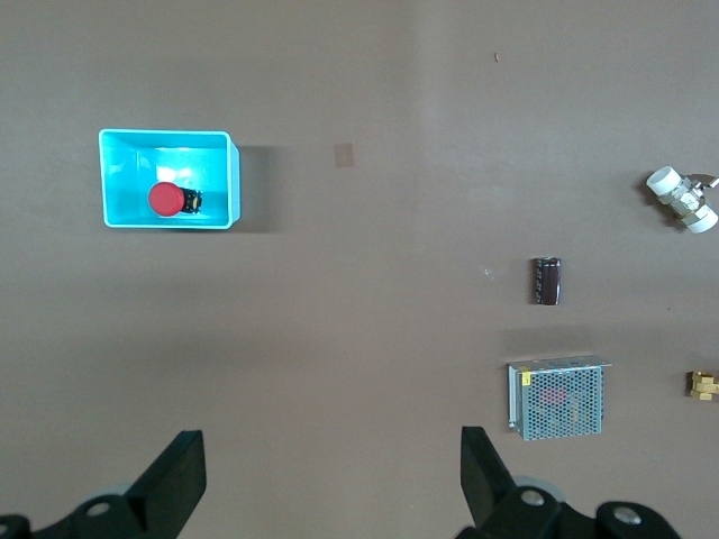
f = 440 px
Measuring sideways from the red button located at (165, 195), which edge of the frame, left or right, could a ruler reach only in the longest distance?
right
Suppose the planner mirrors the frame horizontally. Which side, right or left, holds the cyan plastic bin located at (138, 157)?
right
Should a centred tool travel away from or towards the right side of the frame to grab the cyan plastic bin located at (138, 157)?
away from
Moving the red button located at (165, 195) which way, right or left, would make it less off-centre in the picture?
right
